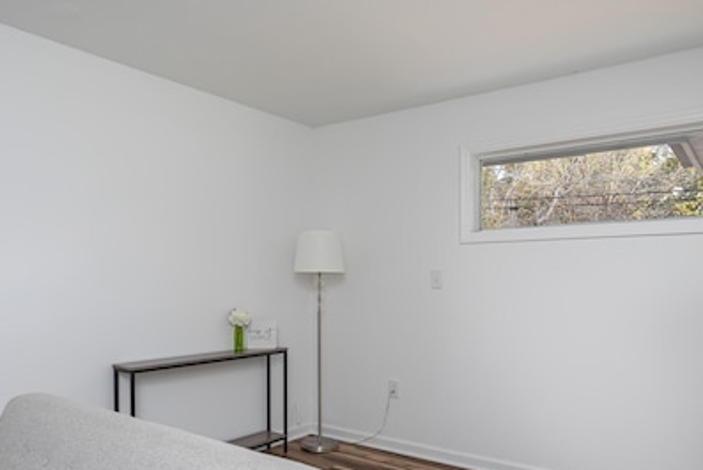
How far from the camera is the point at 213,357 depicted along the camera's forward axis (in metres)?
3.26

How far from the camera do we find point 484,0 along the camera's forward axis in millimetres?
2397

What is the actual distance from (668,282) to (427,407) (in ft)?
5.63

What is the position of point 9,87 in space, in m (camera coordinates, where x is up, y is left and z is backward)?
(0.69, 1.64, -2.71)

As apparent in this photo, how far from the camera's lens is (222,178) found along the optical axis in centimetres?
368

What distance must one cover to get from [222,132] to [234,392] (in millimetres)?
1791

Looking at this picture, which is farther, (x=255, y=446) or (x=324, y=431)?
(x=324, y=431)

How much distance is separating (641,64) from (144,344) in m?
3.26

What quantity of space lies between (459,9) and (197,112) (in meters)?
1.85

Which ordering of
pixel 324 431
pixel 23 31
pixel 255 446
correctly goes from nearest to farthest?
pixel 23 31 < pixel 255 446 < pixel 324 431

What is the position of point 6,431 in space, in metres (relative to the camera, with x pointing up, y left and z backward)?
(-0.67, 1.17, -1.78)

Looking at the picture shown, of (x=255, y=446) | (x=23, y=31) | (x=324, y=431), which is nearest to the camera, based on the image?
(x=23, y=31)

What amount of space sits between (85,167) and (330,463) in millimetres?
2338

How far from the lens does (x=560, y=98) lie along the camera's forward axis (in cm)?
323

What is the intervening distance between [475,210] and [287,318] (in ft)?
5.35

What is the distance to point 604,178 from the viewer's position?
123 inches

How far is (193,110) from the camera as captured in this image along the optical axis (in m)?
3.54

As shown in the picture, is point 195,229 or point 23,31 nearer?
point 23,31

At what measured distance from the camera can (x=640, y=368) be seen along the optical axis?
2798mm

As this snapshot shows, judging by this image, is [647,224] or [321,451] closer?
[647,224]

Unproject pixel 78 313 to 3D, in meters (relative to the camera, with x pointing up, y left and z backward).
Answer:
(-0.43, 1.46, -2.87)

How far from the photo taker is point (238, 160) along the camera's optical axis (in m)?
3.81

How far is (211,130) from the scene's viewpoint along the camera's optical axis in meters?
3.64
